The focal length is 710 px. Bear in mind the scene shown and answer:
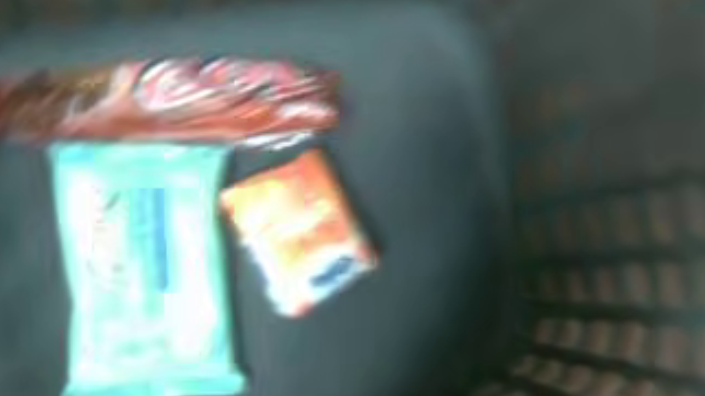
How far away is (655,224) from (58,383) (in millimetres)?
301

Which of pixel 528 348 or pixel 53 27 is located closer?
pixel 53 27

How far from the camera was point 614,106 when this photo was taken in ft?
1.16

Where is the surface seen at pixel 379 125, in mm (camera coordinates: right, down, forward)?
(16, -40, 412)

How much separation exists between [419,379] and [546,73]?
0.604ft

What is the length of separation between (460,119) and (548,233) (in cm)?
8.5

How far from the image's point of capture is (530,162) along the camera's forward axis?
1.364 feet

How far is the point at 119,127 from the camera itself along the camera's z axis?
0.34 m

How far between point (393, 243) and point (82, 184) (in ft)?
0.55

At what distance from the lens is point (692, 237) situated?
321mm

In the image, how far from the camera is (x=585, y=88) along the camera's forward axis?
0.37 metres

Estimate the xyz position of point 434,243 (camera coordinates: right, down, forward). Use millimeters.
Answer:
(48, 27, 413)

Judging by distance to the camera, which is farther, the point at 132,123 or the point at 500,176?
the point at 500,176

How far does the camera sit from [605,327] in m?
0.37

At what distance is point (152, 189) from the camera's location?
0.35 meters

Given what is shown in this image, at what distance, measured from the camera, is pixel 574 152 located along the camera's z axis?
38.2 cm

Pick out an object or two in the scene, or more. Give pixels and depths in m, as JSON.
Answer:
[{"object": "orange packet", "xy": [298, 233], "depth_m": 0.366}, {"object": "red packet", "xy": [158, 99], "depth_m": 0.354}, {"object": "teal packet", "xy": [141, 272], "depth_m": 0.346}]

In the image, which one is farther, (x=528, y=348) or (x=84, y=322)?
(x=528, y=348)
